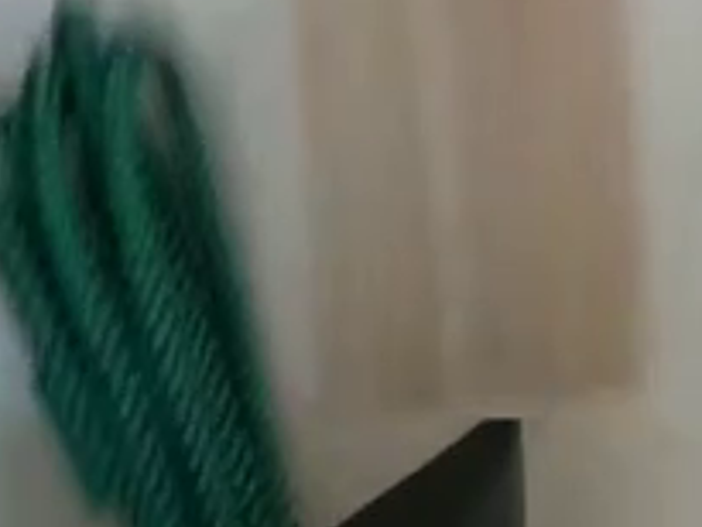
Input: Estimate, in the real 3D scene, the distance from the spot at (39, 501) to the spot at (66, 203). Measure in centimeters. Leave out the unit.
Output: 3.3
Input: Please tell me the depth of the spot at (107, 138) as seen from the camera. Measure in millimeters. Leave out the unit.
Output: 126
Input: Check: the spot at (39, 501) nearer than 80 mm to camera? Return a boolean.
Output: False
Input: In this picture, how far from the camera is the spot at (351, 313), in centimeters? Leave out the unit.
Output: 12.8
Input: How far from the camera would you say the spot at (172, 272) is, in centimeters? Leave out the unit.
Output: 12.6
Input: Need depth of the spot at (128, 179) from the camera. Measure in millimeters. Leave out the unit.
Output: 125
